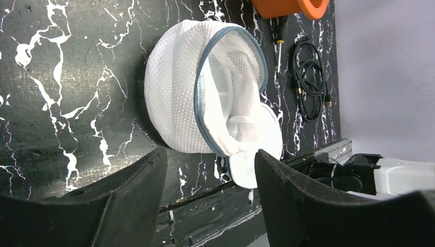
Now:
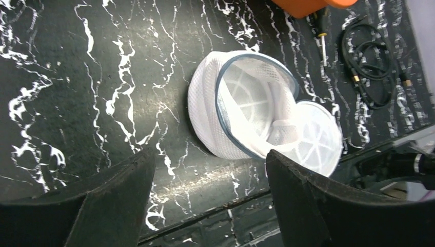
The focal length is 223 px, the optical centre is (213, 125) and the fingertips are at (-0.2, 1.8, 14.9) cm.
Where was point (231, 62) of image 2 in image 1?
[225, 32]
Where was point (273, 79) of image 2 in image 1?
[242, 70]
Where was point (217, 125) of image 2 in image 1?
[185, 109]
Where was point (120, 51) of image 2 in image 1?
out of view
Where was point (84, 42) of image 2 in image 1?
out of view
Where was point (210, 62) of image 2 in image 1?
[193, 27]
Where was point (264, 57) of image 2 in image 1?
[252, 41]
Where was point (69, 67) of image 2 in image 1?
out of view
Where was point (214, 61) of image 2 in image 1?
[202, 26]
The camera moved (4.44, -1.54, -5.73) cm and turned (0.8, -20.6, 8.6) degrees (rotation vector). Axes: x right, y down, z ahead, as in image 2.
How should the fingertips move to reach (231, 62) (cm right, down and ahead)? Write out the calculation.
In image 1: (225, 32)
Lens distortion: small
With the camera's turn undone = (225, 32) rotated by (-0.8, 20.6, -8.6) degrees = (294, 22)
Disparity in x = 294 - 231 = 63 px
Pixels from centre = 294 - 213 = 81 px
Depth = (focal length * move right - pixels from centre * move ahead) / disparity = (223 * 4.44 - 81 * (-5.73)) / 63 = (990.12 - (-464.13)) / 63 = 1454.25 / 63 = 23.1 cm
Right of the camera = (x - centre x) * depth / focal length = (231 - 213) * 23.1 / 223 = 1.9 cm
Down from the camera = (y - centre y) * depth / focal length = (62 - 125) * 23.1 / 223 = -6.5 cm
From the fingertips = (right, down, depth) - fingertips = (1.9, -6.5, 23.1) - (-0.2, 1.8, 14.9) = (2.1, -8.3, 8.2) cm
Would the fingertips close on that exact spot? no
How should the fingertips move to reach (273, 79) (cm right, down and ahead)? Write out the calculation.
In image 1: (242, 70)
Lens distortion: small
With the camera's turn undone = (242, 70) rotated by (-0.8, 20.6, -8.6) degrees = (321, 57)
Disparity in x = 321 - 273 = 48 px
Pixels from centre = 321 - 213 = 108 px
Depth = (focal length * move right - pixels from centre * move ahead) / disparity = (223 * 4.44 - 108 * (-5.73)) / 48 = (990.12 - (-618.84)) / 48 = 1608.96 / 48 = 33.5 cm
Right of the camera = (x - centre x) * depth / focal length = (273 - 213) * 33.5 / 223 = 9.0 cm
Down from the camera = (y - centre y) * depth / focal length = (79 - 125) * 33.5 / 223 = -6.9 cm
From the fingertips = (right, down, depth) - fingertips = (9.0, -6.9, 33.5) - (-0.2, 1.8, 14.9) = (9.2, -8.7, 18.6) cm
Would the fingertips close on that exact spot? no
